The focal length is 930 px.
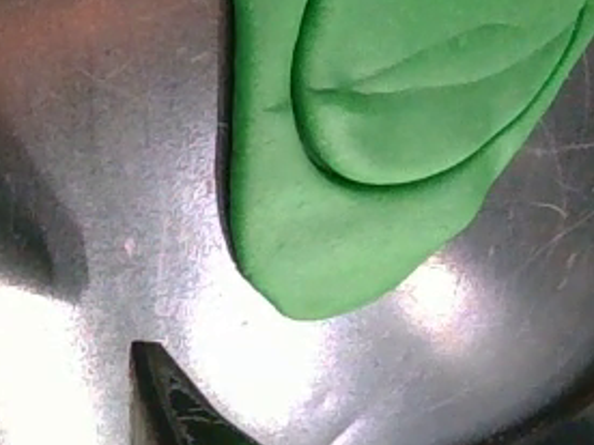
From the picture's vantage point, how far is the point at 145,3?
0.127 metres

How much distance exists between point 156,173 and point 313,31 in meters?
0.032

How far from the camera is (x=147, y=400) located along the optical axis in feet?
0.375

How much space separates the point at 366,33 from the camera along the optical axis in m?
0.150

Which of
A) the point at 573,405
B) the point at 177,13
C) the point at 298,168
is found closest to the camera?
the point at 177,13

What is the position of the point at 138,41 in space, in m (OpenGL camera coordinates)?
(-0.022, 0.025, -0.130)

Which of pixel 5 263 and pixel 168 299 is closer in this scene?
pixel 5 263

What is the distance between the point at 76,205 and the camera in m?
0.139

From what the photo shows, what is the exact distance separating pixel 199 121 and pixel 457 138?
55 mm

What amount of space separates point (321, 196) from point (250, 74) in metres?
0.032

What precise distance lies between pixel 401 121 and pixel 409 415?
104 mm

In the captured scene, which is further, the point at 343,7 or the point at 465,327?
the point at 465,327

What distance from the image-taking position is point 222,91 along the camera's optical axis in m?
0.144

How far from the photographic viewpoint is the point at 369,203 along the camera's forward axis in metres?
0.175

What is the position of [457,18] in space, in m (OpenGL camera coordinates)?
(0.025, 0.033, -0.161)

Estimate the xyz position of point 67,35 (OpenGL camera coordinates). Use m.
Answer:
(-0.031, 0.025, -0.122)

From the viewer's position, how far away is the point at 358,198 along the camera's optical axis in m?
0.173

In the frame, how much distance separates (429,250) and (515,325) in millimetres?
60

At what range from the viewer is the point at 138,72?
132mm

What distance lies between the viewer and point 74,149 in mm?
133

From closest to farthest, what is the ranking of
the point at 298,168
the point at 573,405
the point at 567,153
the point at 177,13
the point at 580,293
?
the point at 177,13 → the point at 298,168 → the point at 567,153 → the point at 580,293 → the point at 573,405

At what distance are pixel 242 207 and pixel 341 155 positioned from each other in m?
0.019

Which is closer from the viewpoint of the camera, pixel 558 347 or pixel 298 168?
pixel 298 168
